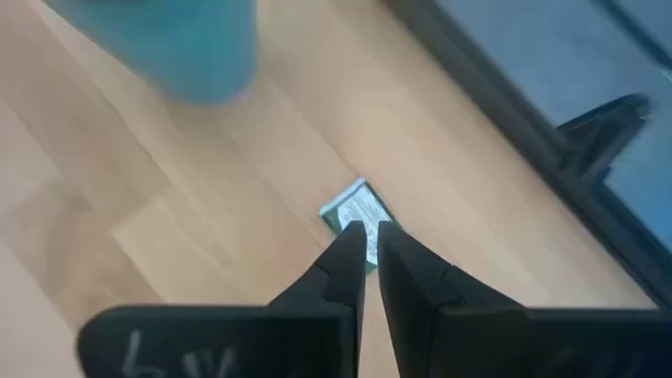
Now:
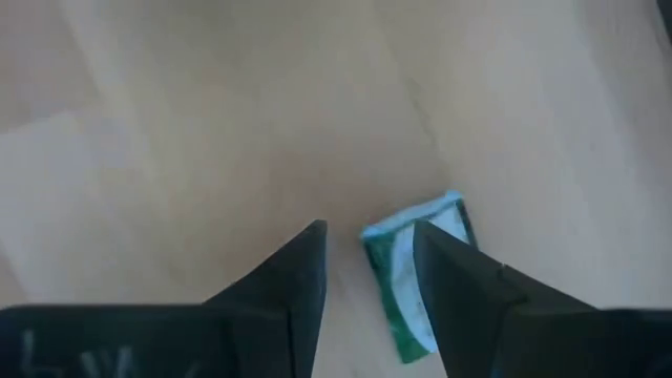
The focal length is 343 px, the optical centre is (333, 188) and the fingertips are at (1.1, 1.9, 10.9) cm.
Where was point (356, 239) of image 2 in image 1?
[318, 215]
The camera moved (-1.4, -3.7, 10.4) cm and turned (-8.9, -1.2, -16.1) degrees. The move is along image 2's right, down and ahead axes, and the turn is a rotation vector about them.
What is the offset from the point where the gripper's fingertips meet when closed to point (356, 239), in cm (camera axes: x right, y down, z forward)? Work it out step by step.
Same point in image 1: (318, 215)
Lens distortion: small
With the camera's turn undone = (318, 215) rotated by (8.9, 1.2, 16.1) degrees = (326, 158)
Parallax in y = 158 - 239 = -81 px
Pixels from centre = 158 - 188 = -30 px
Depth = (focal length · move down - pixels from centre · move ahead) / parallax = (343 · (-3.7) - (-30) · 10.4) / (-81) = (-1269.1 - (-312)) / (-81) = -957.1 / (-81) = 11.8 cm
Right of the camera = (x - centre x) · depth / focal length = (356 - 333) · 11.8 / 343 = 0.8 cm
Down from the camera = (y - centre y) · depth / focal length = (239 - 188) · 11.8 / 343 = 1.8 cm
Offset = (right, down, depth) - fingertips = (0.8, 1.8, 11.8) - (1.1, 1.9, 10.9) = (-0.3, -0.1, 0.9) cm
Is that point where the fingertips would close? maybe
